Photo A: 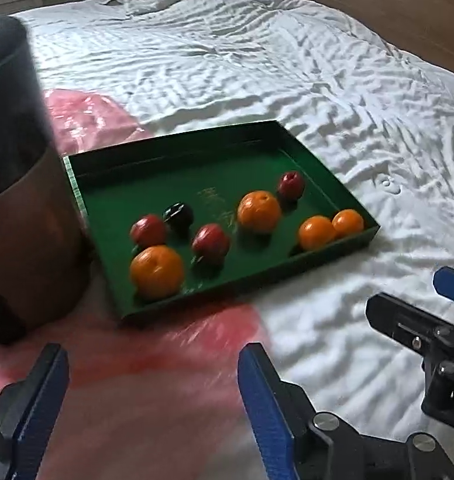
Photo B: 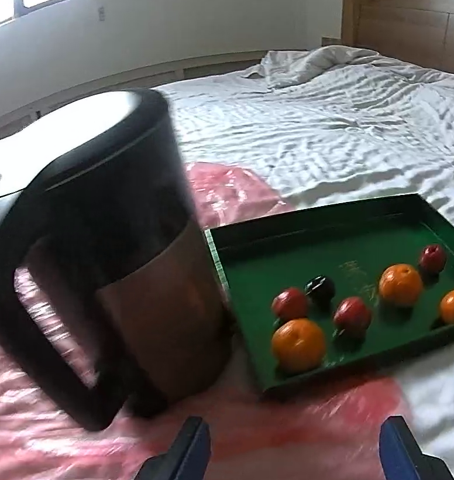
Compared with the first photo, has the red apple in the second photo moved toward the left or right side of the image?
right
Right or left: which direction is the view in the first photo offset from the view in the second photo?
right
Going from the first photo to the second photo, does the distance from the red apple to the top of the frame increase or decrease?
increase
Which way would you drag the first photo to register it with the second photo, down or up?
down
